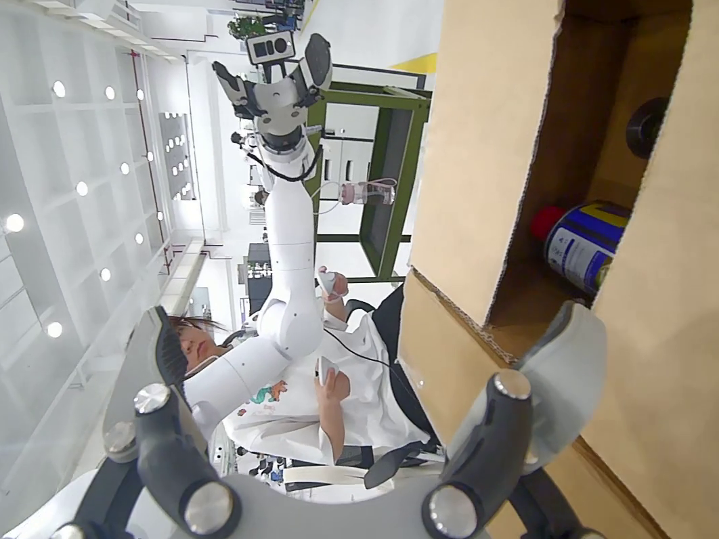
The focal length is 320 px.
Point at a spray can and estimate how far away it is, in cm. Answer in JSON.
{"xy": [581, 237], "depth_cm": 23.1}
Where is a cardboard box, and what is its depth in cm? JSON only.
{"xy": [552, 48], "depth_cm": 14.3}
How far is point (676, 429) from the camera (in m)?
0.11
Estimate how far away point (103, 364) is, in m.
5.44
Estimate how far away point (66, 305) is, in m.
4.83
